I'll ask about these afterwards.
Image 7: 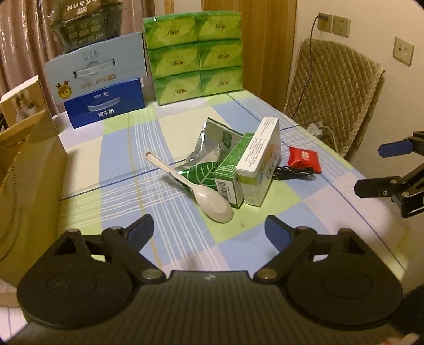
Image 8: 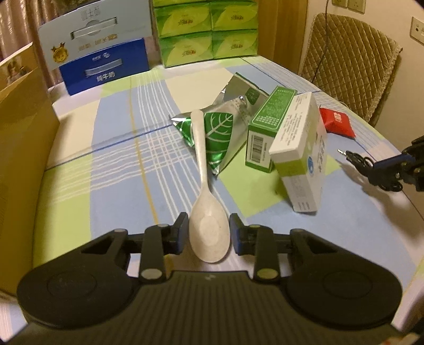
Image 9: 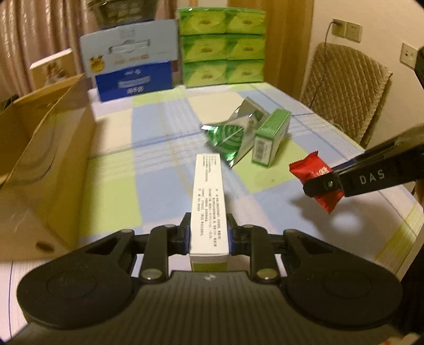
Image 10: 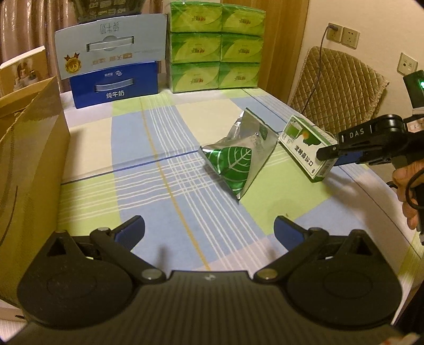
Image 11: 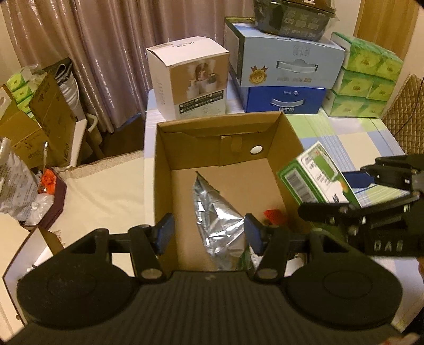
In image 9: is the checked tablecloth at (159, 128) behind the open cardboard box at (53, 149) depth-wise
Yes
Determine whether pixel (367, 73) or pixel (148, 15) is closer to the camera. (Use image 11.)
pixel (367, 73)
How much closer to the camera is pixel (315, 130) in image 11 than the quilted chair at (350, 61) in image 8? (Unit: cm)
7.0
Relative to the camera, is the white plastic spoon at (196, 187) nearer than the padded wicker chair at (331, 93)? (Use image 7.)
Yes
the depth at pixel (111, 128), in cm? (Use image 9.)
38.5
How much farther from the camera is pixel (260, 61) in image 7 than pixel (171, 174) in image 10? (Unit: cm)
51.7
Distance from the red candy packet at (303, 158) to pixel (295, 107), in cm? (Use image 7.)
66.8
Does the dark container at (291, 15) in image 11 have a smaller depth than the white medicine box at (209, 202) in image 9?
No
